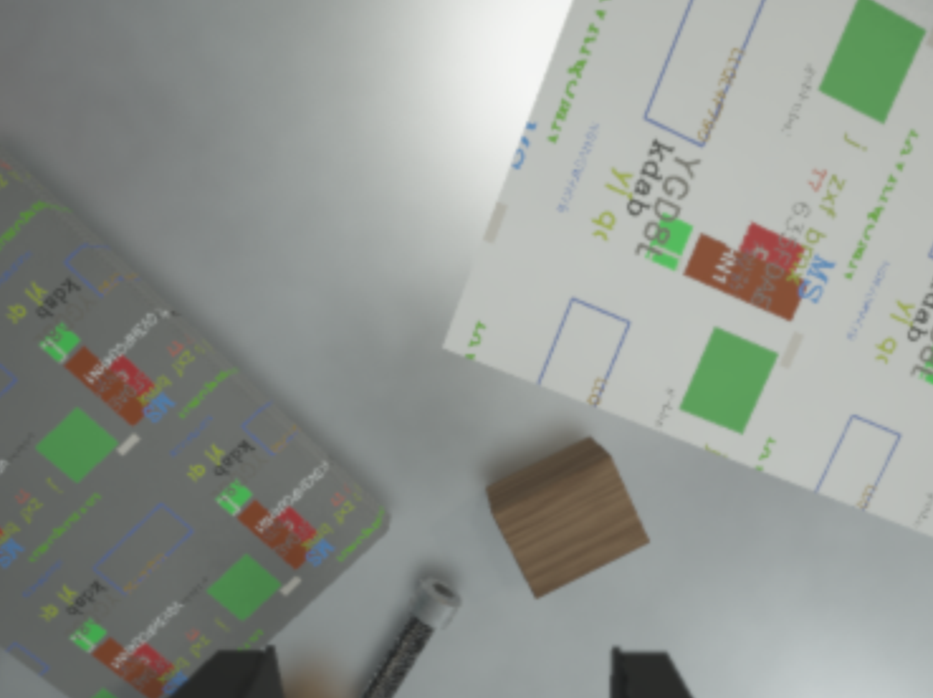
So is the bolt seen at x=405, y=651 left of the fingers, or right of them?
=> left
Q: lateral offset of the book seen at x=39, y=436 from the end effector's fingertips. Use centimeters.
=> 15.5 centimeters to the left
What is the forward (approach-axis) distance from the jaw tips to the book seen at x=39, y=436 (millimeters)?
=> 136 millimeters
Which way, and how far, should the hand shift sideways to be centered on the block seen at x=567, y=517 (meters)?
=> 0.025 meters to the right
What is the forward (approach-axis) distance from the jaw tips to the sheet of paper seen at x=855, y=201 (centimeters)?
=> 20.8 centimeters
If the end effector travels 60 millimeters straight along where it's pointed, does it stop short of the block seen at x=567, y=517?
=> yep
